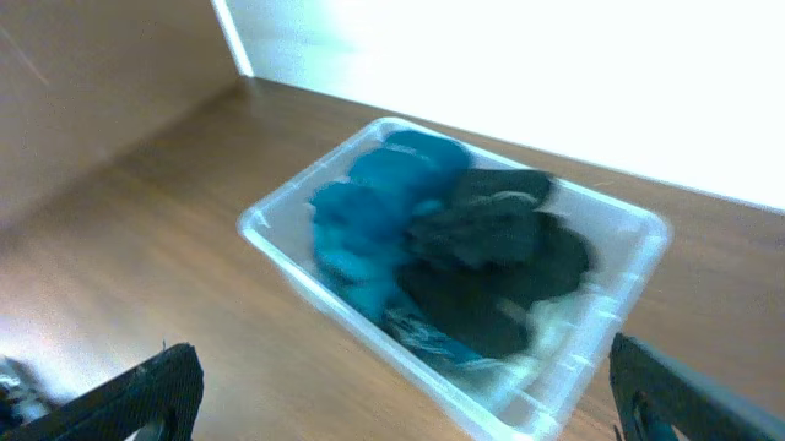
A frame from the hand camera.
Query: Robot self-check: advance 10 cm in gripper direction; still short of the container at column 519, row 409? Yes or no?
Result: yes
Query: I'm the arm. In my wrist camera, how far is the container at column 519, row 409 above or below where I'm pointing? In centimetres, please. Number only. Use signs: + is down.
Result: 27.2
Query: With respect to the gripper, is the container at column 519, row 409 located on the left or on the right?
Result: right
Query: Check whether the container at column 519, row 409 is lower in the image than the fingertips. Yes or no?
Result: yes
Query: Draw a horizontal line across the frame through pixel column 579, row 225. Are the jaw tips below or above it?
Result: below
